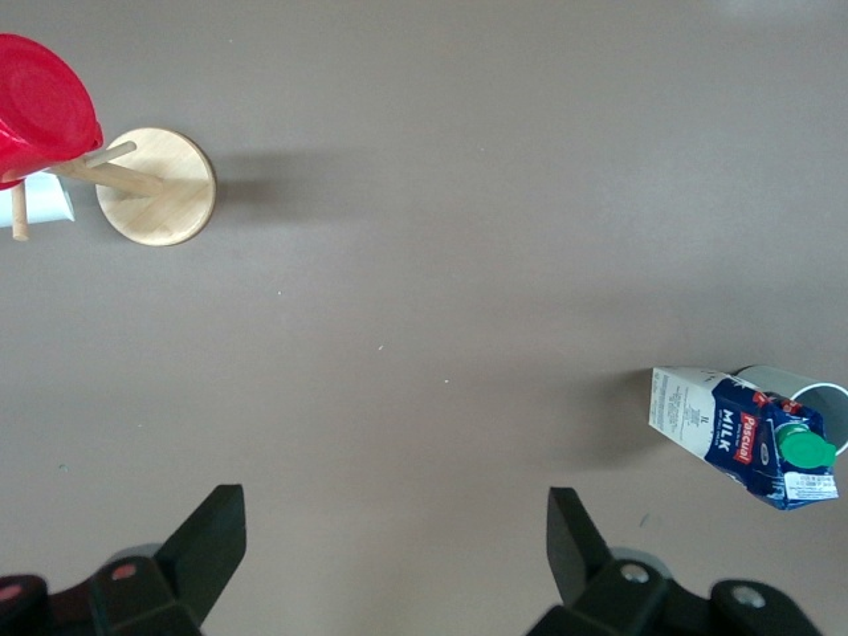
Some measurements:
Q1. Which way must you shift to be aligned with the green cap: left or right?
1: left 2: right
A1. 2: right

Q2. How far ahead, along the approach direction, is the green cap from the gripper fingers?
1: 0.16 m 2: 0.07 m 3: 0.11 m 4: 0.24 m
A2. 4: 0.24 m

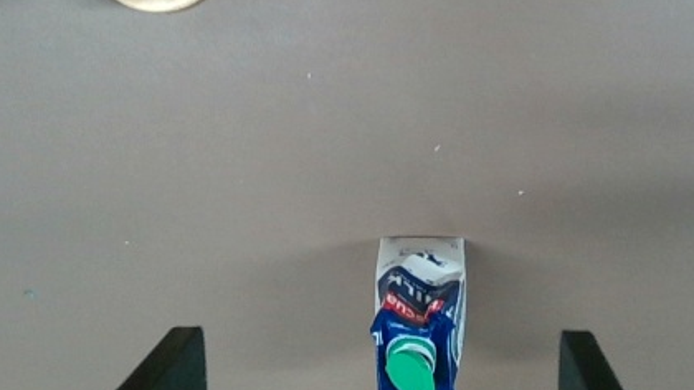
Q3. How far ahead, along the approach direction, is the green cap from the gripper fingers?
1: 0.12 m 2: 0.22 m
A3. 2: 0.22 m

